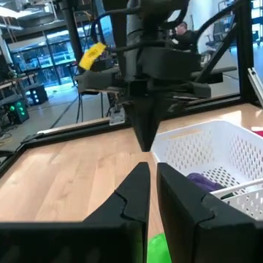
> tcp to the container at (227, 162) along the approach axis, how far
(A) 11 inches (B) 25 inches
(A) 11 inches
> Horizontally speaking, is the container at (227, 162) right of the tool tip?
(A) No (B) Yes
(B) Yes
